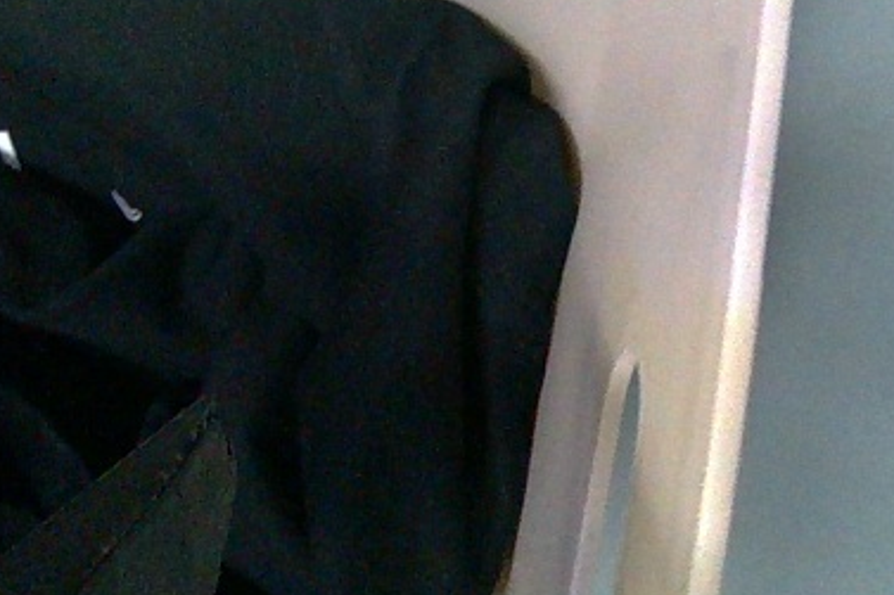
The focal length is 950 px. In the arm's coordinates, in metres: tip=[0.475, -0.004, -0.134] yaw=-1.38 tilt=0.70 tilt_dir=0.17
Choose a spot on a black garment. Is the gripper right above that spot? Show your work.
Black garment: at (285, 202)
Going straight down, the gripper lands at: (539, 394)
Error right in the image ≈ -0.062 m
Error up in the image ≈ 0.045 m
Image right, in the arm's axes = (cos(yaw), sin(yaw)) = (cos(-1.38), sin(-1.38)) = (0.190, -0.982)
Image up, in the arm's axes = (-sin(yaw), cos(yaw)) = (0.982, 0.190)
Move = error right × image right + error up × image up = -0.062 × (0.190, -0.982) + 0.045 × (0.982, 0.190) = (0.032, 0.069) m
Target = tip + move = (0.475, -0.004) + (0.032, 0.069) = (0.507, 0.065) m
Distance to move = √(0.032² + 0.069²) = 0.076 m
Lined up (within 0.02 m)? 0.076 ≥ 0.02, so no
